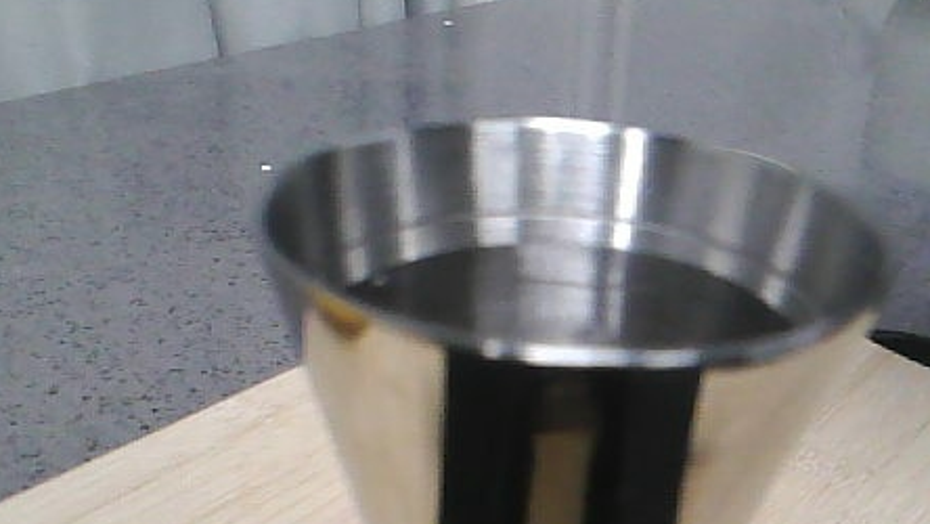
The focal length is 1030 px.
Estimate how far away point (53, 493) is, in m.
0.23
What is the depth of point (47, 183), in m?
0.43
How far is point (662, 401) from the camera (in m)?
0.06
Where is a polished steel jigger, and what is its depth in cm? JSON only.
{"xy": [579, 328], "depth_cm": 9.6}
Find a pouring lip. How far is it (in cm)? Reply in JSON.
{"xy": [294, 279], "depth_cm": 6.6}
